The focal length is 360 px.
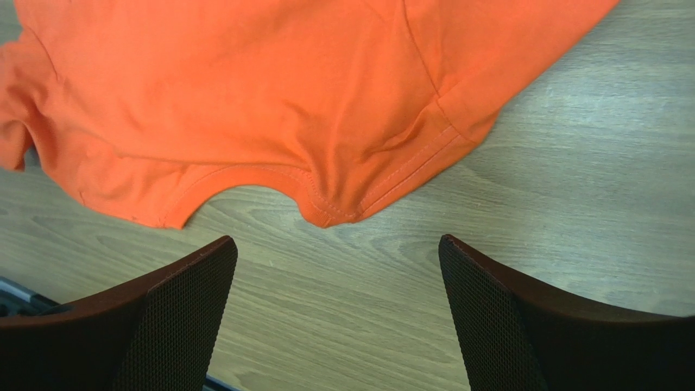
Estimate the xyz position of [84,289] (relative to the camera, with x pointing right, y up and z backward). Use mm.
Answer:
(-318, -111, -422)

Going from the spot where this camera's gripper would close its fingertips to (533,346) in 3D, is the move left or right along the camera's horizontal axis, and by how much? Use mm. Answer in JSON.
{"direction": "right", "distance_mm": 44}

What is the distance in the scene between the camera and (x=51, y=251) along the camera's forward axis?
0.435 metres

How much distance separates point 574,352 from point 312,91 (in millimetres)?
236

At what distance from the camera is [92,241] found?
0.400 m

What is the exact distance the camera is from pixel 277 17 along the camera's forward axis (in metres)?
0.261

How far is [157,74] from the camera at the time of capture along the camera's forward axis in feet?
0.990

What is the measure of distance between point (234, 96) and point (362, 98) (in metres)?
0.107

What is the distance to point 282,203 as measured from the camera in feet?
0.953

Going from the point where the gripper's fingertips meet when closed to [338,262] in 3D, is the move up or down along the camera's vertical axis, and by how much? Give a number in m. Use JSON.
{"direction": "down", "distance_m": 0.031}

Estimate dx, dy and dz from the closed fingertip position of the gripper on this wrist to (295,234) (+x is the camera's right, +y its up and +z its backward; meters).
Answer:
(-0.038, -0.010, -0.141)

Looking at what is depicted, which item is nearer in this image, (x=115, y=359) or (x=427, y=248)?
(x=115, y=359)

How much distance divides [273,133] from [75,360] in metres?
0.226

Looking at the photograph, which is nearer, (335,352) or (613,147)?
(613,147)

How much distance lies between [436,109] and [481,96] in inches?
1.12

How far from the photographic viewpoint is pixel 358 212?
0.868 ft

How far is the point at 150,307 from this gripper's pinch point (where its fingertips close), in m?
0.077

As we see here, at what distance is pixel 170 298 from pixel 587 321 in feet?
0.316

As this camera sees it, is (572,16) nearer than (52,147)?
Yes

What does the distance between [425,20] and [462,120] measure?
0.222 ft

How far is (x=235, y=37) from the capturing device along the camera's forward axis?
0.273m

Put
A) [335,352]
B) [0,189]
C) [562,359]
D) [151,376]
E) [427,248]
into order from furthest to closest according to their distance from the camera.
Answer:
[0,189]
[335,352]
[427,248]
[151,376]
[562,359]

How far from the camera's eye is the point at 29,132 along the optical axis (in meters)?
0.362

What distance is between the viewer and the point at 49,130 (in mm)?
370

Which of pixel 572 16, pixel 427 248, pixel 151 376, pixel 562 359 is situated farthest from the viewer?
pixel 427 248

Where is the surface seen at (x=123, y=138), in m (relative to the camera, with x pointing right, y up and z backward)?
(-0.208, 0.054, -0.325)

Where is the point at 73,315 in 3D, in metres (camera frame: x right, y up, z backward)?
(-0.054, -0.023, -0.069)
